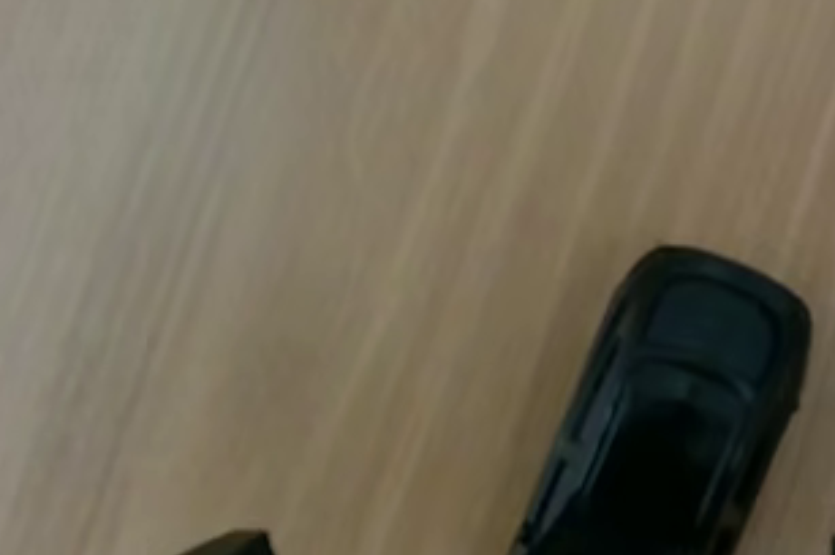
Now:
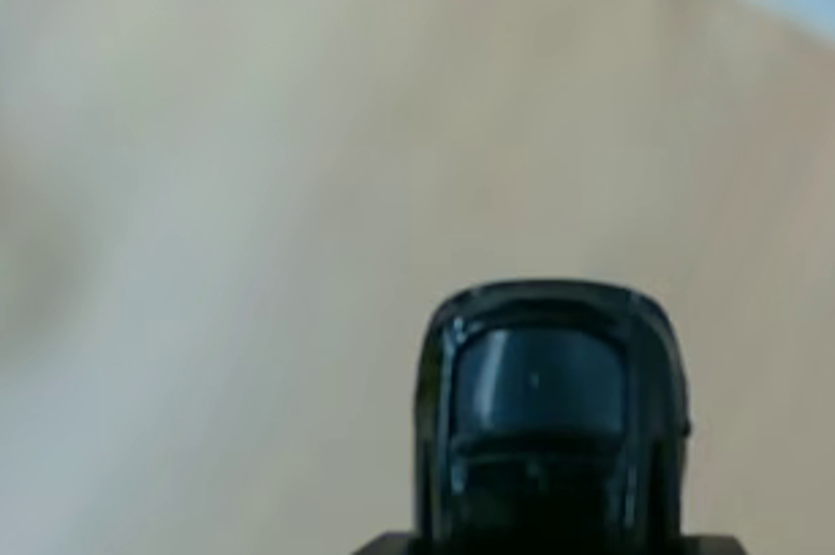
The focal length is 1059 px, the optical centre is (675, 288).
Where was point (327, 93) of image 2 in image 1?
out of view
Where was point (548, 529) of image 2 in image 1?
moved
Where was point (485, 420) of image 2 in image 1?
moved
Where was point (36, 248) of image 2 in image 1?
out of view
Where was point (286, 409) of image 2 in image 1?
out of view
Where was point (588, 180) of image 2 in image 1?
out of view
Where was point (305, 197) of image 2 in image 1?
out of view
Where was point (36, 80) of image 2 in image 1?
out of view
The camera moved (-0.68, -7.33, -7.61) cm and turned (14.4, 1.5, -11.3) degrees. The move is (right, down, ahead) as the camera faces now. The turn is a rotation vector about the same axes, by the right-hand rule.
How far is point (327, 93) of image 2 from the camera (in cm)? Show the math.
Match in image 1: out of view, so can't triangulate
Estimated depth ≈ 26.1 cm
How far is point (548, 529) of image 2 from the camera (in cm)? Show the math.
Match in image 1: it moved, so can't triangulate
Estimated depth ≈ 10.7 cm
